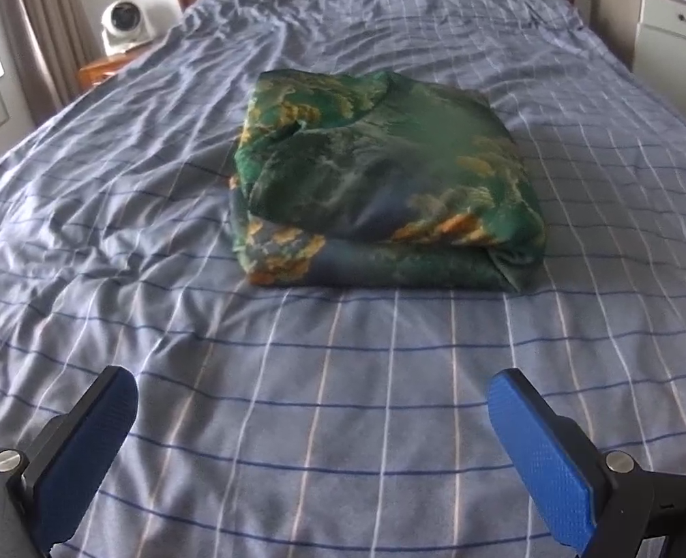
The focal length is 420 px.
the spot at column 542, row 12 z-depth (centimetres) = 107.4
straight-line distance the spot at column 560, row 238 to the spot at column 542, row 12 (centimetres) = 120.4
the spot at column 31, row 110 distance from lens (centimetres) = 168.7
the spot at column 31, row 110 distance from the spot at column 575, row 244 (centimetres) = 248.0
